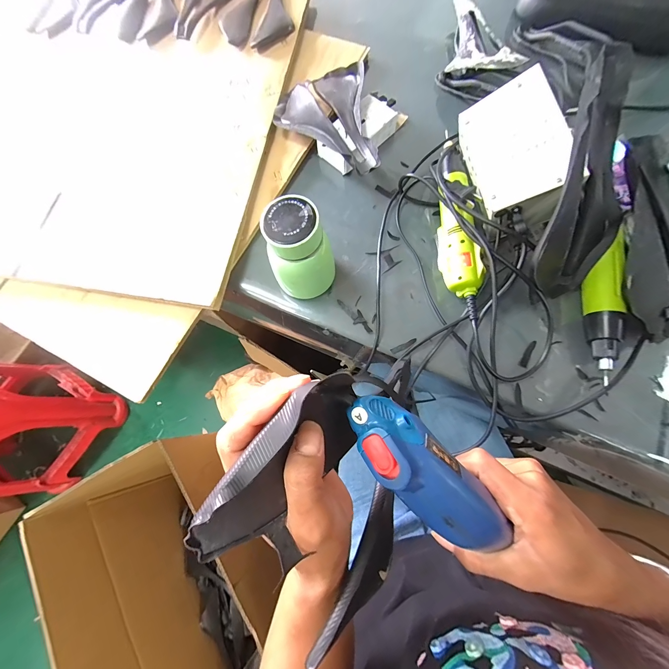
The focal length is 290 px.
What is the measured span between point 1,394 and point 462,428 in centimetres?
130.4

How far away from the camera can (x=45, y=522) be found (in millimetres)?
633

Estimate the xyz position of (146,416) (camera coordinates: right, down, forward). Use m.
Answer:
(-0.797, 0.349, 1.208)

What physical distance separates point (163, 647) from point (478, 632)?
91.4 cm

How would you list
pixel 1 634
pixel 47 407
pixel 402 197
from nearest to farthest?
pixel 402 197, pixel 47 407, pixel 1 634

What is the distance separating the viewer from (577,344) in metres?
0.38

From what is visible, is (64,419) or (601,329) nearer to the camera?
(601,329)

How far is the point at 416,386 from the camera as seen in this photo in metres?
0.48

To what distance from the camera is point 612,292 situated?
34.1 centimetres

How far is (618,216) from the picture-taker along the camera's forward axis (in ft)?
1.13

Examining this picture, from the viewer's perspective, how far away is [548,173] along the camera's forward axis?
31.5 centimetres

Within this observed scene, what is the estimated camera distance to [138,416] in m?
1.21

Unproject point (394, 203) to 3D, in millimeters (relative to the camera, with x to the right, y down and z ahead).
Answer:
(90, -197, 429)

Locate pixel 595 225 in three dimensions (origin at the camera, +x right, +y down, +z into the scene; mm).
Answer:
(312, -130, 341)

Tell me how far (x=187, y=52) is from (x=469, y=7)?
1.670 ft

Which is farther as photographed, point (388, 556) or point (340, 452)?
point (388, 556)

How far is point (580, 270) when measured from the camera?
364 millimetres

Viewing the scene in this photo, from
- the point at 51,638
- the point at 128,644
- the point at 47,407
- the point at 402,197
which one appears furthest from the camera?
the point at 47,407

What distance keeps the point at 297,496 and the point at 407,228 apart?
1.276ft

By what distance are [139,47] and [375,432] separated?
807 mm

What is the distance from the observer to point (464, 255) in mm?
364

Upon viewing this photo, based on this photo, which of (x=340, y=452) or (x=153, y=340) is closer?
(x=340, y=452)

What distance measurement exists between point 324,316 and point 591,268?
1.151 feet
